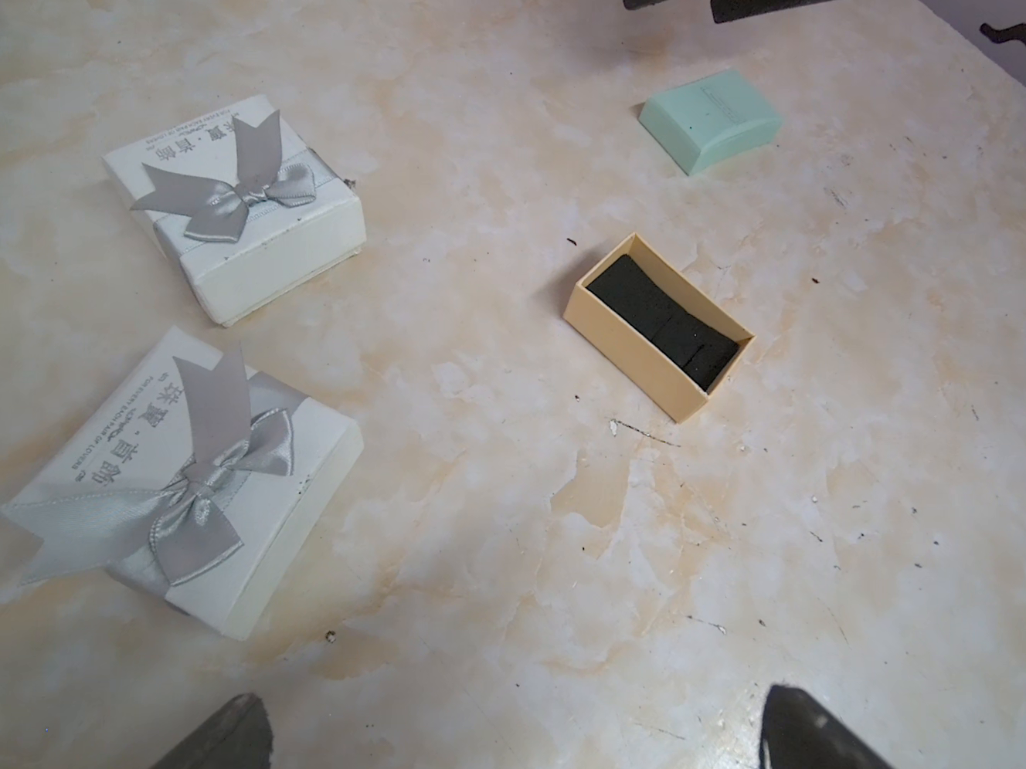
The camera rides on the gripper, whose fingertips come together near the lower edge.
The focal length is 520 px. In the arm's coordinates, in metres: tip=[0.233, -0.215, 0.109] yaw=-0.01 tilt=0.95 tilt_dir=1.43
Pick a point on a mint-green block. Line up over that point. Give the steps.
Mint-green block: at (708, 117)
Where the gripper would land: (464, 717)
Error right in the image ≈ 0.138 m
Error up in the image ≈ 0.307 m
Image right, in the arm's axes = (cos(yaw), sin(yaw)) = (cos(-0.01), sin(-0.01)) = (1.000, -0.010)
Image up, in the arm's axes = (-sin(yaw), cos(yaw)) = (0.010, 1.000)
Move = error right × image right + error up × image up = 0.138 × (1.000, -0.010) + 0.307 × (0.010, 1.000) = (0.141, 0.306) m
Goal = tip + move = (0.233, -0.215) + (0.141, 0.306) = (0.374, 0.091) m
Distance to move = √(0.141² + 0.306²) = 0.337 m
Lined up already (within 0.02 m)? 0.337 ≥ 0.02, so no
